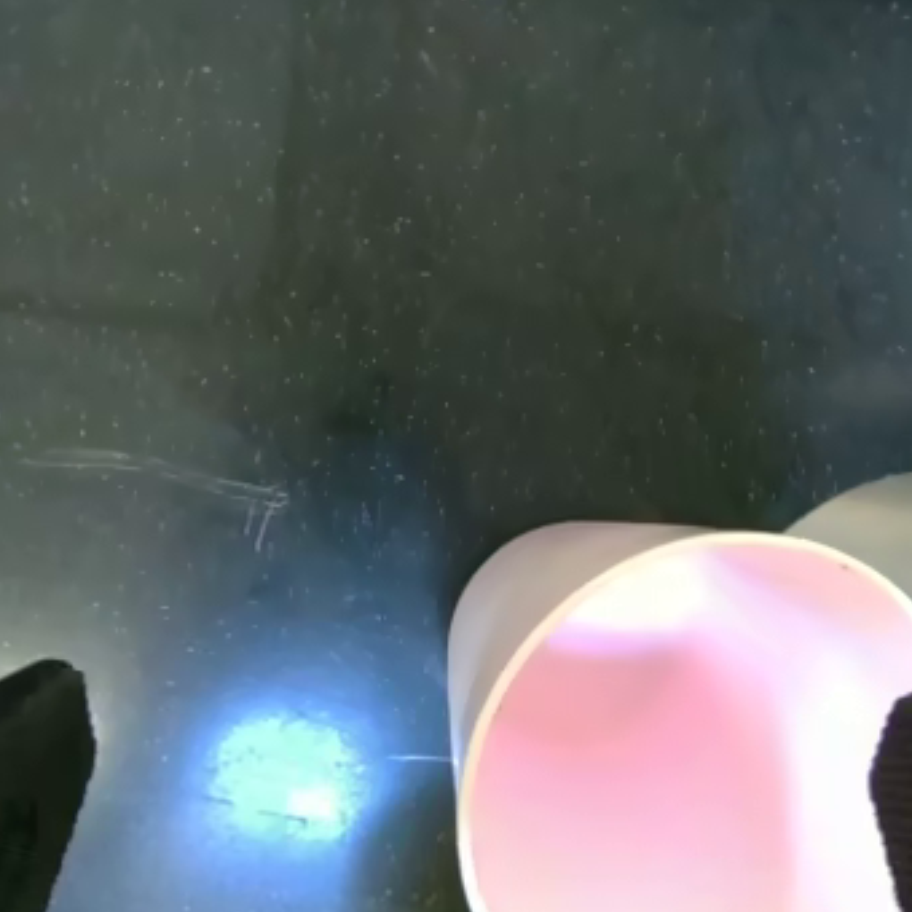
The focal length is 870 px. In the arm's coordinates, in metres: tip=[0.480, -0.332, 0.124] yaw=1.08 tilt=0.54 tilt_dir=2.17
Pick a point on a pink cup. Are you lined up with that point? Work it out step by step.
Pink cup: pixel (682, 663)
Going straight down, the gripper lands at: (352, 630)
Offset right in the image ~ 0.074 m
Offset up in the image ~ -0.008 m
Image right, in the arm's axes = (cos(yaw), sin(yaw)) = (cos(1.08), sin(1.08)) = (0.471, 0.882)
Image up, in the arm's axes = (-sin(yaw), cos(yaw)) = (-0.882, 0.471)
Move = offset right * image right + offset up * image up = 0.074 * (0.471, 0.882) + (-0.008) * (-0.882, 0.471) = (0.042, 0.061) m
Target = tip + move = (0.480, -0.332) + (0.042, 0.061) = (0.522, -0.271) m
Length of the move = sqrt(0.042**2 + 0.061**2) = 0.074 m
Lined up (within 0.02 m)? 0.074 >= 0.02, so no
